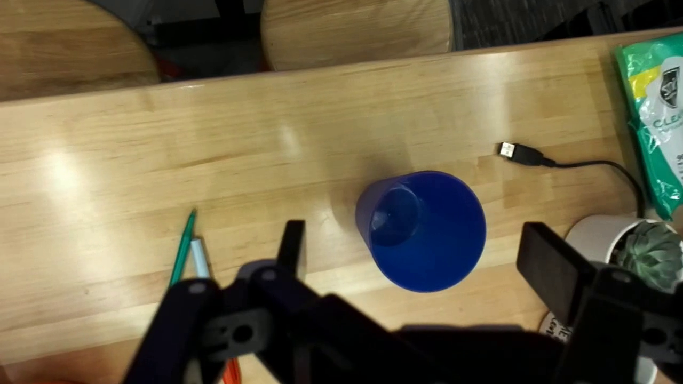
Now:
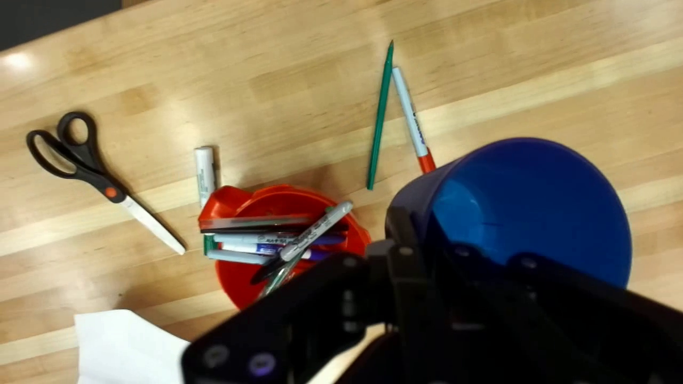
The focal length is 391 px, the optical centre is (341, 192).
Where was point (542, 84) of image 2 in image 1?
[358, 273]
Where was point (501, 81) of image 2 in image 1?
[314, 265]
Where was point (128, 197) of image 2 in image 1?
out of view
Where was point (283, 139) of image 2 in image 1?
[36, 310]
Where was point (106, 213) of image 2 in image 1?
out of view
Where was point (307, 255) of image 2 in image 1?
out of view
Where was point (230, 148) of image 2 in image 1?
out of view
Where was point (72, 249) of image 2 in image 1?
out of view
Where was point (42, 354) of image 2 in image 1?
out of view
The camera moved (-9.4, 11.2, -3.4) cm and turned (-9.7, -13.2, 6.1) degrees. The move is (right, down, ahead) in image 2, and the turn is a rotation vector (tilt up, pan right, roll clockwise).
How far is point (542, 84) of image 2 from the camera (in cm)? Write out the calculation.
Same point in image 1: (358, 273)
Lens distortion: small
With the camera's turn undone = (358, 273) rotated by (9.7, 13.2, -6.1) degrees = (455, 200)
Parallax in y = 200 − 84 = 116 px
Pixels from centre = 200 − 192 = 8 px
Depth = (focal length × move down − pixels from centre × move ahead) / parallax = (391 × 11.2 − 8 × (-3.4)) / 116 = (4379.2 − (-27.2)) / 116 = 4406.4 / 116 = 38.0 cm
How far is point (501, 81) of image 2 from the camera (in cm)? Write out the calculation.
Same point in image 1: (314, 265)
Lens distortion: small
With the camera's turn undone = (314, 265) rotated by (9.7, 13.2, -6.1) degrees = (409, 196)
Parallax in y = 196 − 81 = 115 px
Pixels from centre = 196 − 192 = 4 px
Depth = (focal length × move down − pixels from centre × move ahead) / parallax = (391 × 11.2 − 4 × (-3.4)) / 115 = (4379.2 − (-13.6)) / 115 = 4392.8 / 115 = 38.2 cm
